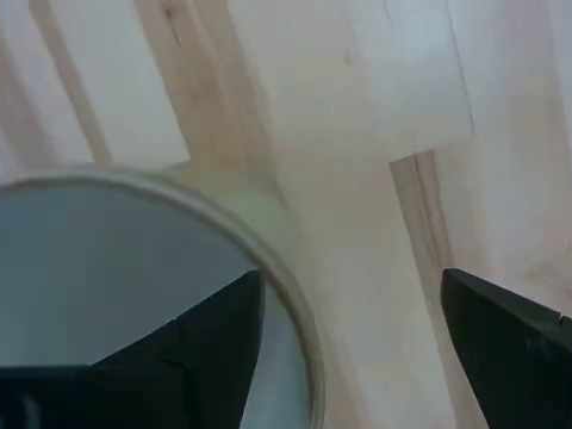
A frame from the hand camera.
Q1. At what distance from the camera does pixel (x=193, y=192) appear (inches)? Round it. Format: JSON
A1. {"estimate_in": 7}

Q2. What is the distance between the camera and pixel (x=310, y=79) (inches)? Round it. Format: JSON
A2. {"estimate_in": 7}

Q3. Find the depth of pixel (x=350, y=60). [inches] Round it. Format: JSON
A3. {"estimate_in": 7}

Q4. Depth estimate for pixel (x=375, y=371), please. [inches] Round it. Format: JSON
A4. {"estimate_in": 8}

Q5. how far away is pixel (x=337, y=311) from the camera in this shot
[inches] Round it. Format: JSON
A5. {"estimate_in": 8}

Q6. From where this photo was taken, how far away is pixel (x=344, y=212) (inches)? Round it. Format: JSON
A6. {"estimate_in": 8}

